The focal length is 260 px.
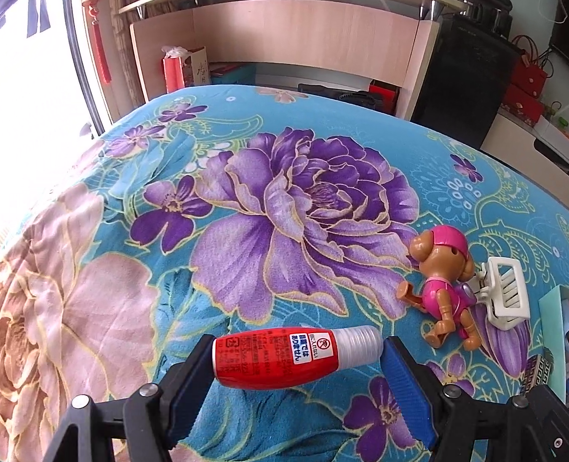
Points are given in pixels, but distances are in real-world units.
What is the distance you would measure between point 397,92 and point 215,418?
1451mm

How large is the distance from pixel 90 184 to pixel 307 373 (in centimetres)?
26.2

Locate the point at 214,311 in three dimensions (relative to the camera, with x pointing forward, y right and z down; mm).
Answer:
(143, -42, 47)

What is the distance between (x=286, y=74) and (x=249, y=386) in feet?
5.48

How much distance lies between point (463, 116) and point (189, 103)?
1.14 meters

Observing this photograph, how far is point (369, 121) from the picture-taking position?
29.8 centimetres

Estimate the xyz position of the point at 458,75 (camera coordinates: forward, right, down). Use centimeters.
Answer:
(76.6, 70.4, -70.0)

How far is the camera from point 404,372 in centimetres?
8.0

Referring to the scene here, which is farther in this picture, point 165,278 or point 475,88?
point 475,88

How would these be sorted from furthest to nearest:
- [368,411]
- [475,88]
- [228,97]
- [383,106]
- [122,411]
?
1. [383,106]
2. [475,88]
3. [228,97]
4. [368,411]
5. [122,411]

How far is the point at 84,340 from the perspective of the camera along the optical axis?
0.400ft

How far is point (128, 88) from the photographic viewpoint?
1034mm

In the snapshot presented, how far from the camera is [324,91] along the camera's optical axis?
1070 mm

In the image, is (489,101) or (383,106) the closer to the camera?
(489,101)

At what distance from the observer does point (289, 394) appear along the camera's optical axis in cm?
11.4

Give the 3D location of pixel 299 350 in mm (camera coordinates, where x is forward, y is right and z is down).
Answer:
(99, 6, 49)

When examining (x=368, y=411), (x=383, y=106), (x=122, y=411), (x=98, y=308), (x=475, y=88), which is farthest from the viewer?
(x=383, y=106)

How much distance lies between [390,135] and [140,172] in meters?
0.28

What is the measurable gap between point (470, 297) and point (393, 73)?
4.282 feet

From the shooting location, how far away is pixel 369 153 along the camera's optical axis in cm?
24.9

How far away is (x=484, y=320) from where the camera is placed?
141 mm

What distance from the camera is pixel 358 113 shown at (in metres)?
0.31
